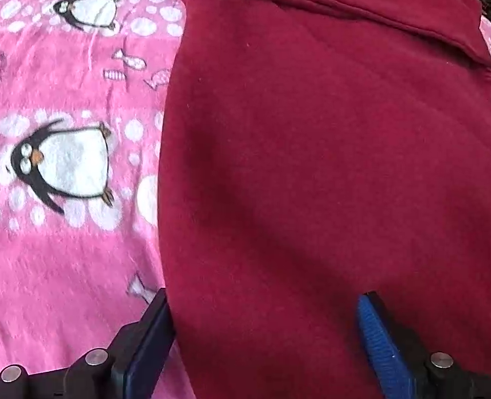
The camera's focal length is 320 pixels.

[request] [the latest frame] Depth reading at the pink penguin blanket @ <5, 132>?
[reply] about 120 millimeters
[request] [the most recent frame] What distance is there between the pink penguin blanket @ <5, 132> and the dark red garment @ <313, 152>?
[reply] about 157 millimeters
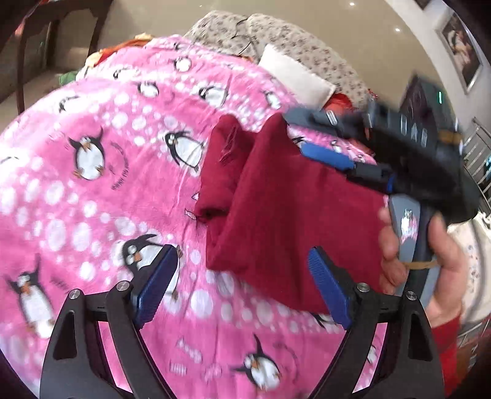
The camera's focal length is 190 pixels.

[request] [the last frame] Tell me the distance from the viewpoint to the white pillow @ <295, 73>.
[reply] about 708 millimeters
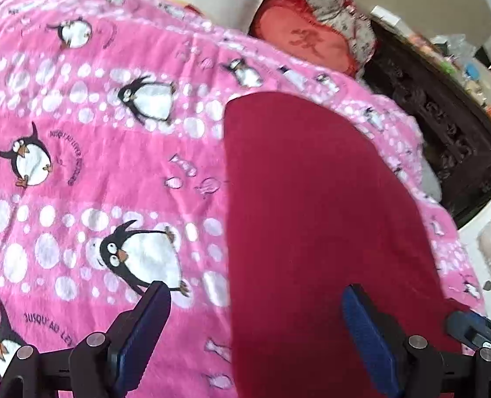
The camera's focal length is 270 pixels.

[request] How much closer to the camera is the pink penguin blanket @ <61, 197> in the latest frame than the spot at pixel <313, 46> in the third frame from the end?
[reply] 52 millimeters
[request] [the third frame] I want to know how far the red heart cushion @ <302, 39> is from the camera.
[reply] about 726 millimeters
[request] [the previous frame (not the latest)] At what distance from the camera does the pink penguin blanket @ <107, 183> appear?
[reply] about 134 millimeters
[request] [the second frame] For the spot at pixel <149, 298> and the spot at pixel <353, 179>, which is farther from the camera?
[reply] the spot at pixel <353, 179>
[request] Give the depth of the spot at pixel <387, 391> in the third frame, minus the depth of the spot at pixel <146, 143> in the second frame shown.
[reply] -121 millimeters
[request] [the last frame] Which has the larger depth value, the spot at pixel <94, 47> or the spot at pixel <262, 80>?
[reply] the spot at pixel <262, 80>
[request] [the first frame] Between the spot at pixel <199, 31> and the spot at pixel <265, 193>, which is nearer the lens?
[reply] the spot at pixel <265, 193>
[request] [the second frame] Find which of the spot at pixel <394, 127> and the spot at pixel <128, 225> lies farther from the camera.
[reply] the spot at pixel <128, 225>
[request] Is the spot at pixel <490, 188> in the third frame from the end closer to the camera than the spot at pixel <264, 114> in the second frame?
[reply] yes
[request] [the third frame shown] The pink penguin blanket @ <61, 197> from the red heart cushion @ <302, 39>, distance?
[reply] about 818 millimeters
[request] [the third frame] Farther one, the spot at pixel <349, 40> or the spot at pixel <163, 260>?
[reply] the spot at pixel <349, 40>
